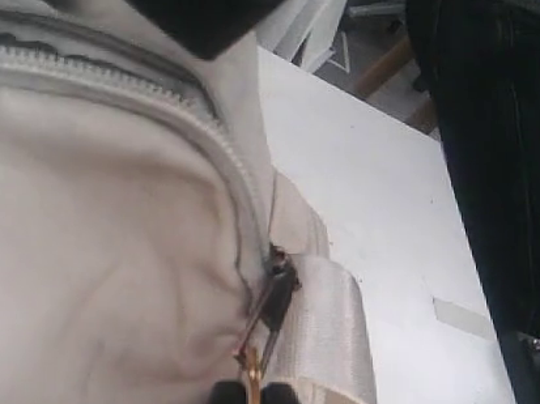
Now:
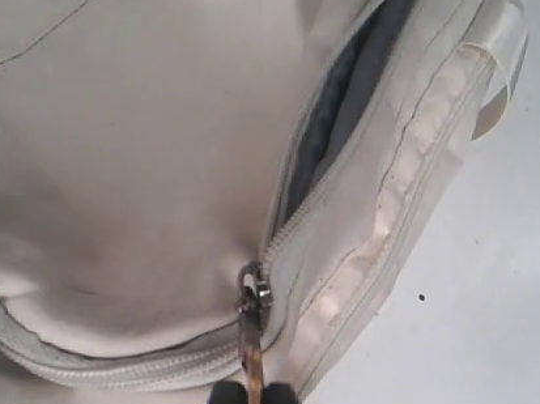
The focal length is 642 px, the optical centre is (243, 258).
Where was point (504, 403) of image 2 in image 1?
out of view
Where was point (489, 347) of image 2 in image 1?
out of view
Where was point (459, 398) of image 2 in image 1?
out of view
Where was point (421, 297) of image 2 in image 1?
out of view
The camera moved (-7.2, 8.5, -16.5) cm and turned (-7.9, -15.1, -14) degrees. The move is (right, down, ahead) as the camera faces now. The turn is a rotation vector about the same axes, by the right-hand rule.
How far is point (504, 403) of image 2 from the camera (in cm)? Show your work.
Same point in image 1: out of view, so can't triangulate
Depth ≈ 41.3 cm
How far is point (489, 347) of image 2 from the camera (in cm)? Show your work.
Same point in image 1: out of view, so can't triangulate
Depth ≈ 42.7 cm
